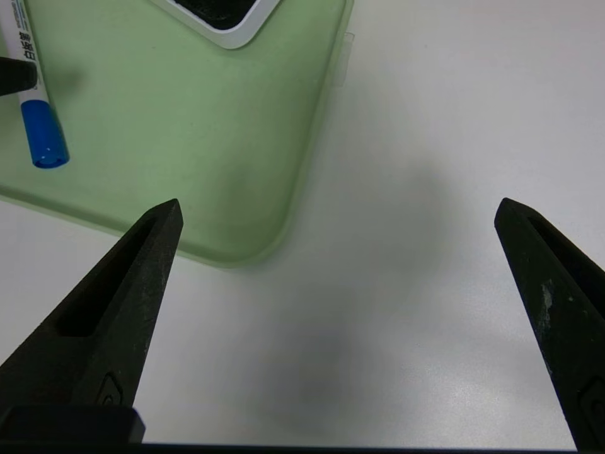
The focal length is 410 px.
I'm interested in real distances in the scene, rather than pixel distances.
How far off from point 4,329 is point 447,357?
0.259 metres

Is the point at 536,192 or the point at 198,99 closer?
the point at 536,192

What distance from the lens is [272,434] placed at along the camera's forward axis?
209mm

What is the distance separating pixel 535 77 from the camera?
199mm

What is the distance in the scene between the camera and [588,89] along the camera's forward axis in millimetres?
194

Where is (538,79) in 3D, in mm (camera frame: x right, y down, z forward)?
(115, -72, 199)

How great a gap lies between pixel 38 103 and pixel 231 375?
0.194 metres

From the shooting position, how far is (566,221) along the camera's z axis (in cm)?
19.1

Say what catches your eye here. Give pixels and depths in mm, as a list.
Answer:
- desk (399, 302): 202 mm

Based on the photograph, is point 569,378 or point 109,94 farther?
point 109,94

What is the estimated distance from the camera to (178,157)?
0.232 meters

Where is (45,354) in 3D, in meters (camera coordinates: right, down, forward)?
(-0.043, 0.021, 0.067)

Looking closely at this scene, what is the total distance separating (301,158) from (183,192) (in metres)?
0.070

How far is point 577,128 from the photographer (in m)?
0.193

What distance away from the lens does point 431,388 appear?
0.196m

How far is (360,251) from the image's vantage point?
20.8cm

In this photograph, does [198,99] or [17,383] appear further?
[198,99]

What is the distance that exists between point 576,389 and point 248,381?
16.6 centimetres
